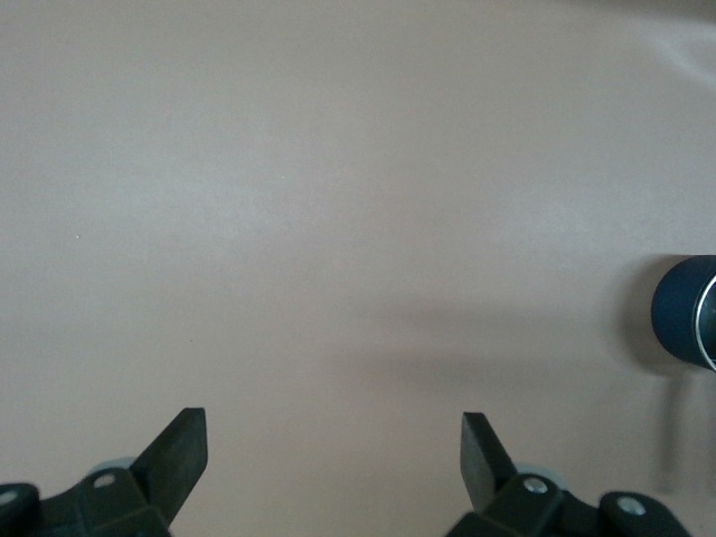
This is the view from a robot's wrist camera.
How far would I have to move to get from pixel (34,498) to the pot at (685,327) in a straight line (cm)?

66.9 cm.

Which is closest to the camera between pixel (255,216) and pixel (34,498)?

Pixel (34,498).

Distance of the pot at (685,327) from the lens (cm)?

55.2 cm.

